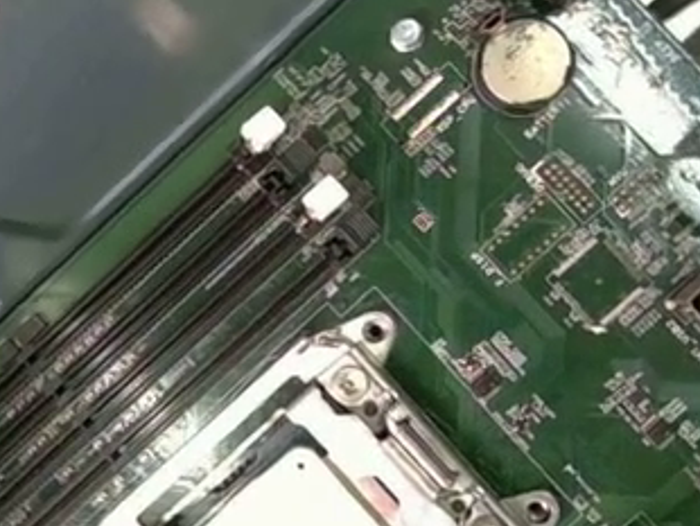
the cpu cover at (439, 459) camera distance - 20 centimetres
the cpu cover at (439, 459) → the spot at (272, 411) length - 4 centimetres
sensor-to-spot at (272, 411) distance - 21 centimetres
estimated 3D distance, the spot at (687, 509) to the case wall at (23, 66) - 17 centimetres
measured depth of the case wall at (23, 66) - 13 centimetres
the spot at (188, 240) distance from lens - 21 centimetres
